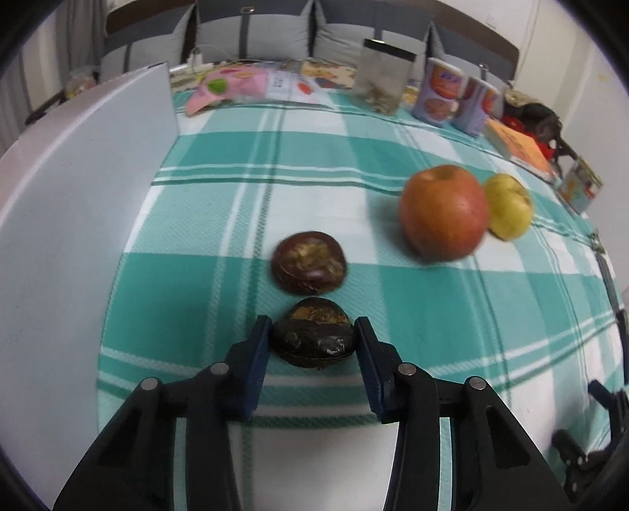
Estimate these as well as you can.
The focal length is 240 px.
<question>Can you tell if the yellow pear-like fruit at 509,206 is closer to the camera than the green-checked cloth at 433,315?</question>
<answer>No.</answer>
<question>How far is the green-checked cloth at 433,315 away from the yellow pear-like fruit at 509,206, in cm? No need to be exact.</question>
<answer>Around 14 cm.</answer>
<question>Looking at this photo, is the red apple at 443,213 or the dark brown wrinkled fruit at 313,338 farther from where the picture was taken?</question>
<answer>The red apple.</answer>
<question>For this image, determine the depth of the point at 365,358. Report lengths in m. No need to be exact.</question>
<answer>Around 0.09 m.</answer>
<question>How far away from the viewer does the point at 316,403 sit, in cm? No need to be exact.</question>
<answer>Around 11 cm.</answer>
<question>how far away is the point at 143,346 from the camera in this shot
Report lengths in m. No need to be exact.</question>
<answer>Around 0.11 m.</answer>
